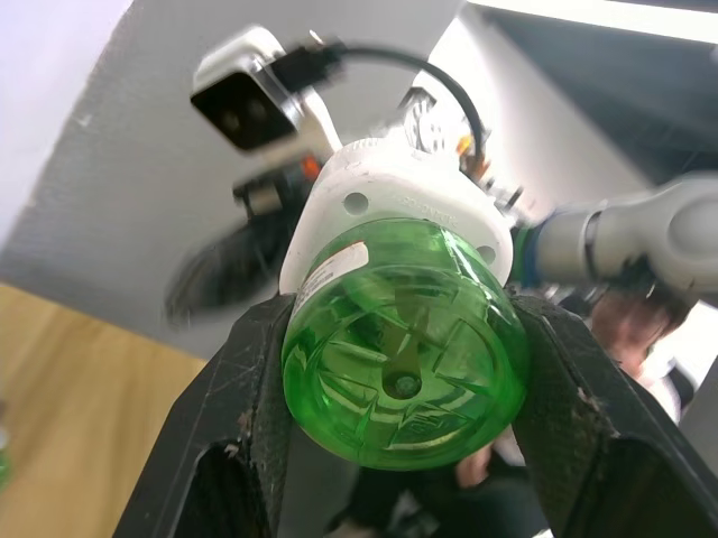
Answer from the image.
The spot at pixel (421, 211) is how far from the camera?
10.5 centimetres

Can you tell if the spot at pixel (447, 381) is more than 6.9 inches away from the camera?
nope

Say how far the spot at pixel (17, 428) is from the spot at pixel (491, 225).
37.1 centimetres

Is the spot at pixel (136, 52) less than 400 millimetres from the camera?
nope

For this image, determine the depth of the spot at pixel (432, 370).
7.5 centimetres

